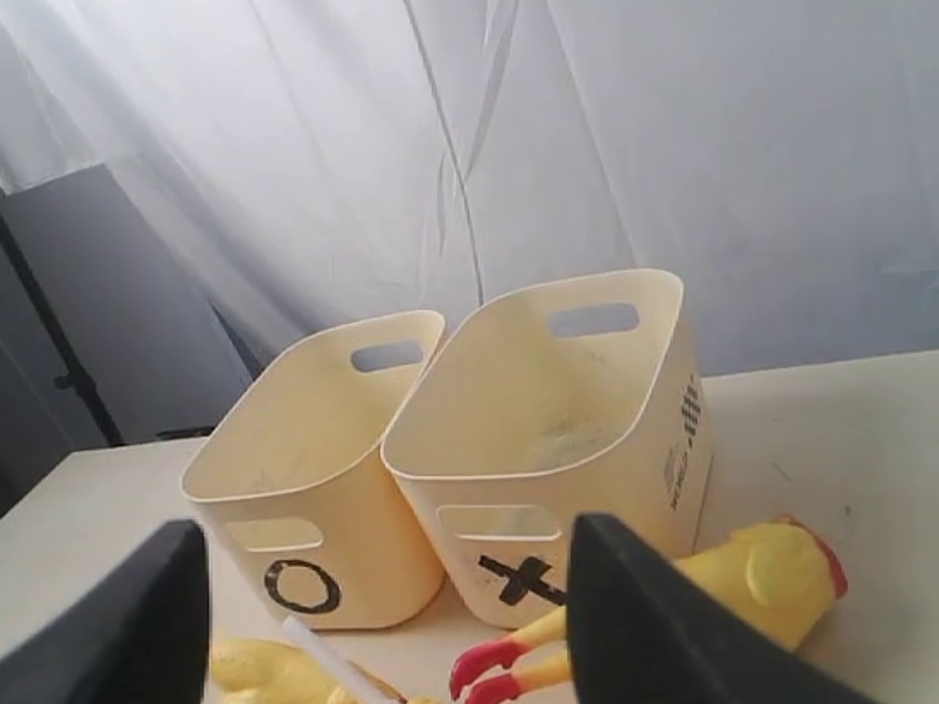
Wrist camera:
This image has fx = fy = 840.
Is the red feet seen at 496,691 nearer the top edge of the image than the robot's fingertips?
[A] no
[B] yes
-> A
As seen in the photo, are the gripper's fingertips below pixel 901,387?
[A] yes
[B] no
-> A
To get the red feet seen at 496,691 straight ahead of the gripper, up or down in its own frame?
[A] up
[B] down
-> B
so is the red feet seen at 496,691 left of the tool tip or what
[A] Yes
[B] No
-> B
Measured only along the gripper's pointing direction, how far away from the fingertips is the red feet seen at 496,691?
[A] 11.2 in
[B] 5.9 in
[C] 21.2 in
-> A
